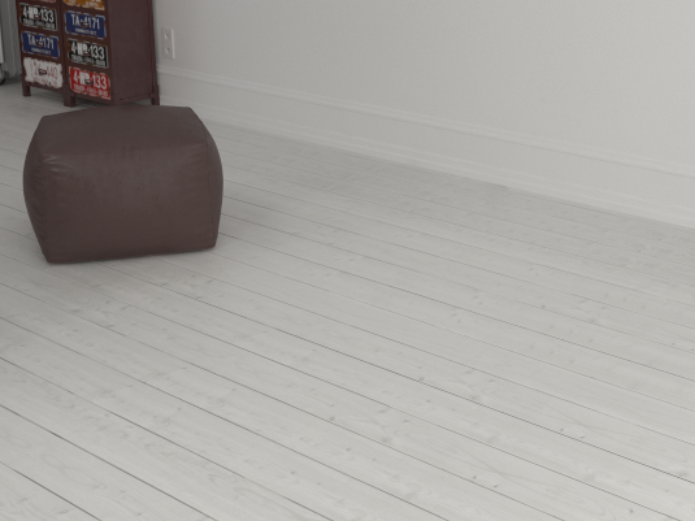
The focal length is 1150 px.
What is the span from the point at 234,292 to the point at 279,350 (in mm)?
421

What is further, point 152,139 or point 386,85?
point 386,85

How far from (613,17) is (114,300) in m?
1.91

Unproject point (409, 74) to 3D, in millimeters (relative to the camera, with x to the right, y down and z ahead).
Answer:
(248, -739, 4539)

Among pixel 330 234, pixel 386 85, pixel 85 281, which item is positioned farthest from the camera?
pixel 386 85

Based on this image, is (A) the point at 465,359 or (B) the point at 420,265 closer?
(A) the point at 465,359

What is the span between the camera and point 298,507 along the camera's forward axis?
7.73ft

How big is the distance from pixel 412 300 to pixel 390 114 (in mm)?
1497

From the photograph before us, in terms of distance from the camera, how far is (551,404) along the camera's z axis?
2.73m

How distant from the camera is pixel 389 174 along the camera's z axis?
14.8 feet

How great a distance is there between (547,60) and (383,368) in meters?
1.65

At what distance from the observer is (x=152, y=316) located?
3.26 metres

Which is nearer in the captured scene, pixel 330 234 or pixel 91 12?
pixel 330 234

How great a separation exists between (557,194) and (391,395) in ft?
5.45

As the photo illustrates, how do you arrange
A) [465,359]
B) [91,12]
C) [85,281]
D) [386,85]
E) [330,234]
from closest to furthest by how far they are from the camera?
[465,359] → [85,281] → [330,234] → [386,85] → [91,12]

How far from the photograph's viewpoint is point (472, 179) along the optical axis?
4.43 meters

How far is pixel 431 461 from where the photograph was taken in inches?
98.7

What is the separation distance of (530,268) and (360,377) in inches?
35.3

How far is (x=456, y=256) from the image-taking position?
3.66 metres

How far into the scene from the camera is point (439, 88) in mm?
4459

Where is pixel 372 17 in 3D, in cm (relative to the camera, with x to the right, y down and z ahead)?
(10, -98, 458)

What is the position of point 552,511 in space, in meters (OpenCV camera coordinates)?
(0.41, 0.50, 2.32)

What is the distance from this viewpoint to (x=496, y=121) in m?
4.32
